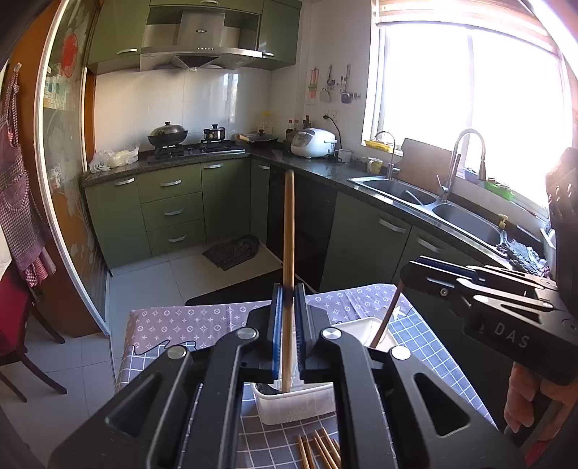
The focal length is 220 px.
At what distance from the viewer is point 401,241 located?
0.792 metres

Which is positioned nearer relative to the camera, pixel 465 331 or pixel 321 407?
pixel 465 331

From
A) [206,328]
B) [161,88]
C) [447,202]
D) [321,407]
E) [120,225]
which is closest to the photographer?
[321,407]

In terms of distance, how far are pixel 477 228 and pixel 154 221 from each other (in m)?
1.950

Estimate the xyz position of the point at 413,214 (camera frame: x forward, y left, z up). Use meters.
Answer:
(0.716, -0.461, 0.079)

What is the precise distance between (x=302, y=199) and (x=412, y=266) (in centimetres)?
113.5

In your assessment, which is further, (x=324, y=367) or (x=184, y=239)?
(x=184, y=239)

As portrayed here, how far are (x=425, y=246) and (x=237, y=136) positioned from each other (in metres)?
1.463

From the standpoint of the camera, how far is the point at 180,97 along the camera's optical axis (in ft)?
4.882

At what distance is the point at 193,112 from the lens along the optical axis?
1.618 meters

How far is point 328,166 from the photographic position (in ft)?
4.252

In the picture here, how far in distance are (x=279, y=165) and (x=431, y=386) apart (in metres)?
1.385

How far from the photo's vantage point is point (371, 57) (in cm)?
110.2

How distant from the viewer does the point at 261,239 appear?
1822mm

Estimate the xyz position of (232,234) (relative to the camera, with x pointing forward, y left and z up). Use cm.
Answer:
(186.6, 46.4, 1.6)

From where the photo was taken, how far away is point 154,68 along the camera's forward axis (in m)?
1.182

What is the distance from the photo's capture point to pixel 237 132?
1948 mm
